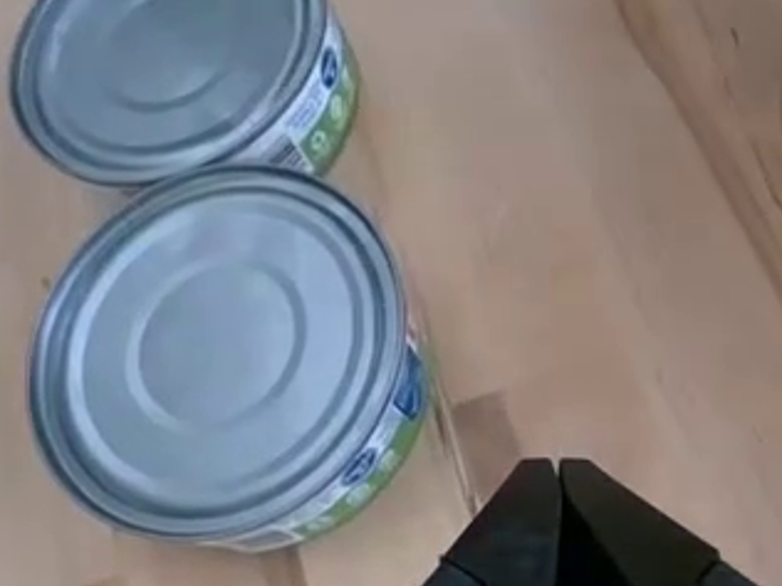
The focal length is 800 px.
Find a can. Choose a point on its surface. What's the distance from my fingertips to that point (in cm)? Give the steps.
Where the fingertips would meet: pixel (567, 489), depth: about 10.9 cm
Can: pixel (184, 65), depth: about 20.2 cm
Forward = object depth - fingertip depth = 20.2 - 10.9 = 9.3 cm
Right of the fingertips: about -8.9 cm
Down from the fingertips: about -9.2 cm
Total distance = sqrt(forward^2 + right^2 + down^2) = sqrt(9.3^2 + (-8.9)^2 + (-9.2)^2) = 15.8 cm
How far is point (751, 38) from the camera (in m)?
0.216
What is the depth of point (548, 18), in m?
0.229
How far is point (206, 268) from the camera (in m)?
0.182
